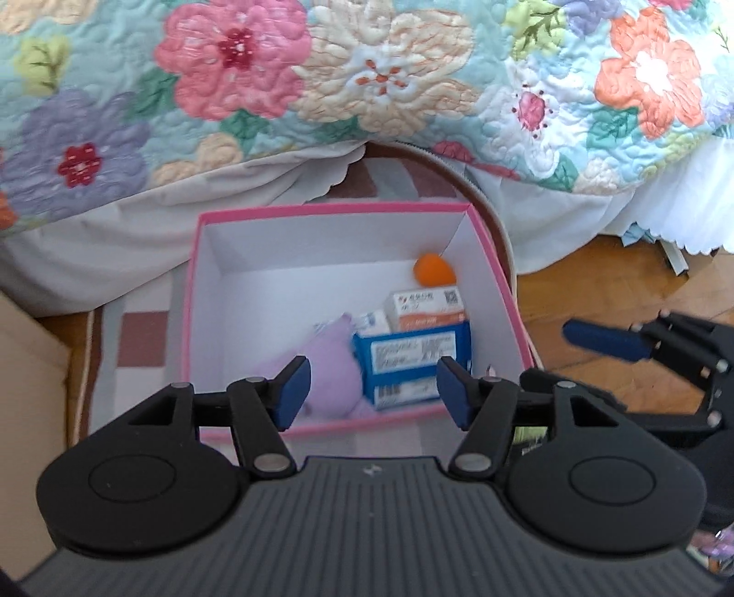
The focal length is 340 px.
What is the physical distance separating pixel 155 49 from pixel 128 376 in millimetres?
339

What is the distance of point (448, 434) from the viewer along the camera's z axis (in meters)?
0.34

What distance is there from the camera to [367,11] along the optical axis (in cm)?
18.8

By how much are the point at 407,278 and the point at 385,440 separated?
0.20 metres

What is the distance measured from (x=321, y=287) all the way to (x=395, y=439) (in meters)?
0.19

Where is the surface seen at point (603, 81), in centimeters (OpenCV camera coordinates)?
(23.2, -20.0, 23.5)

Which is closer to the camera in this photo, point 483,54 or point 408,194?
point 483,54

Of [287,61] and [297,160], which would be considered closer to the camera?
[287,61]

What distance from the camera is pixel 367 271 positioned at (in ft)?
1.37

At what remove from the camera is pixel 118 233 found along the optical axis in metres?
0.29

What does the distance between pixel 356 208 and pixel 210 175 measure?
163mm

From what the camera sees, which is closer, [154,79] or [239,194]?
[154,79]

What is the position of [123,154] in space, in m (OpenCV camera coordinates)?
(-0.240, -0.125, 0.253)

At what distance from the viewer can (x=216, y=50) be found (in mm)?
238

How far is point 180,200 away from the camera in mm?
326

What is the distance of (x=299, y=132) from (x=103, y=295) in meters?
0.30

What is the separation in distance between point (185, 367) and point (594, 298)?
1.875 feet

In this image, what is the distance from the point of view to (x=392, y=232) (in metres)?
0.38

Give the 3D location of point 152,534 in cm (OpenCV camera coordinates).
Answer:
(-3.5, 4.1, 3.5)

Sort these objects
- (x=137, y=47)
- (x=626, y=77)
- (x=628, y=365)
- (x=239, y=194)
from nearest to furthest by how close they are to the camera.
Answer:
(x=137, y=47) → (x=626, y=77) → (x=239, y=194) → (x=628, y=365)

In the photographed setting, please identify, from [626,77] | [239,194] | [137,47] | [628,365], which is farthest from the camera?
[628,365]

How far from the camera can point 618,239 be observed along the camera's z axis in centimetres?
56.9

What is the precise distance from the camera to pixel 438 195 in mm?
405
